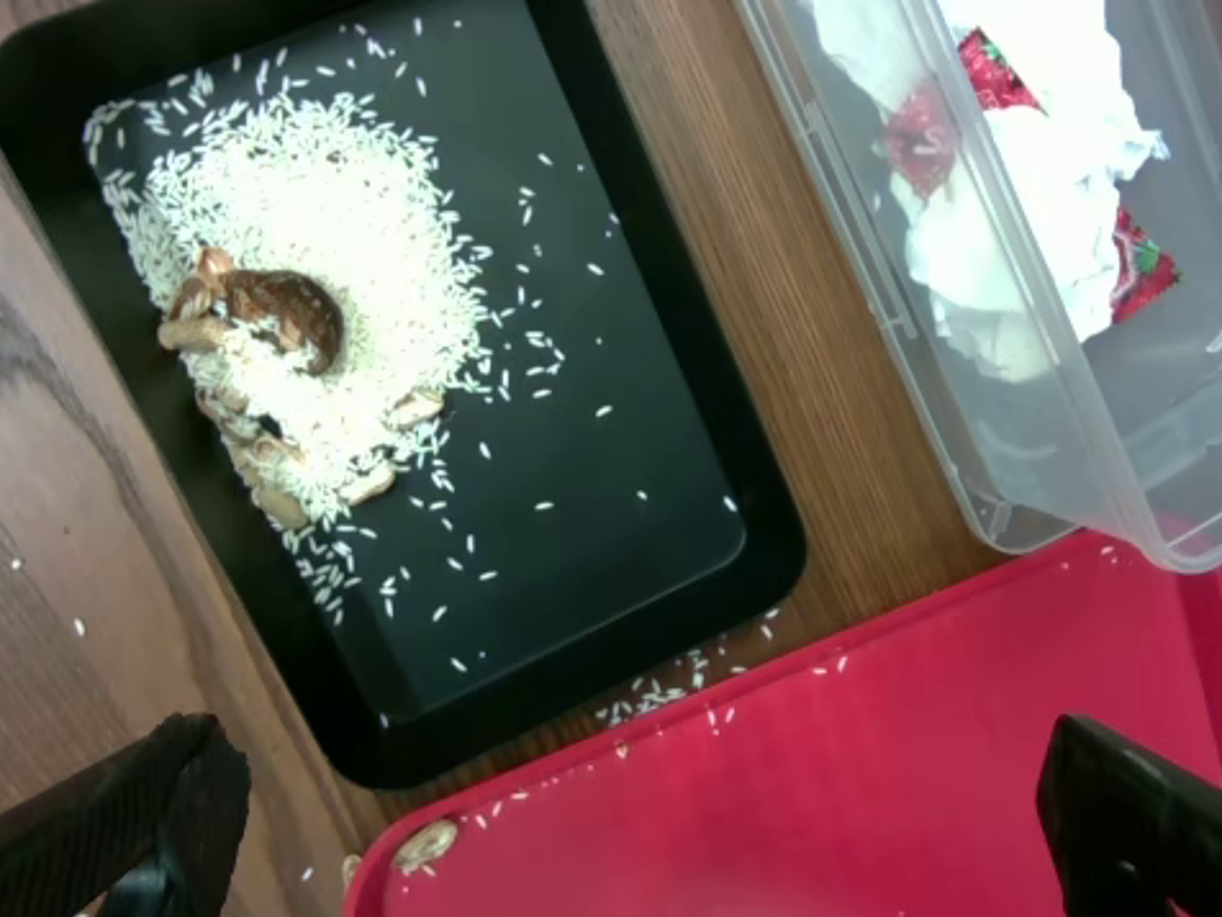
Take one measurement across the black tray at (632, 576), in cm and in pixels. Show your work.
Physical size ≈ 19.3 cm
Opposite edges: (157, 439), (659, 186)
Size in the image = √((659 - 157)² + (439 - 186)²) = 562 px
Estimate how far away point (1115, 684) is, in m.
0.389
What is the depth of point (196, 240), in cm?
29.7
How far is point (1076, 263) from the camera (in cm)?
32.6
